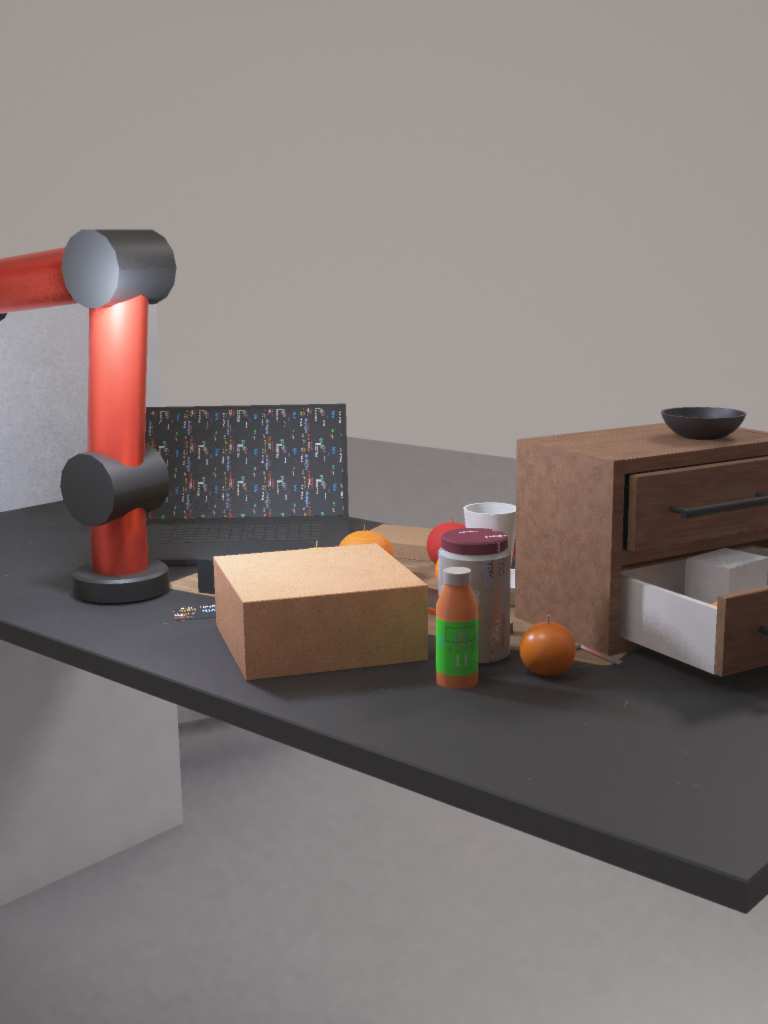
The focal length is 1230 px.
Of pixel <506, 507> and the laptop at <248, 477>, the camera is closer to pixel <506, 507>.
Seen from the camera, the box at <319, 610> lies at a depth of 1.39 meters.
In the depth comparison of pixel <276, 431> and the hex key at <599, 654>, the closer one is the hex key at <599, 654>.
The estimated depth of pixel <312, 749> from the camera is 1.25 meters.
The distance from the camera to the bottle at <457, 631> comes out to 1.34 meters.
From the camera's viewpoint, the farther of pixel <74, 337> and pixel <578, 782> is pixel <74, 337>.
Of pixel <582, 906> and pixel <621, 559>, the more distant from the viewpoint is pixel <582, 906>.
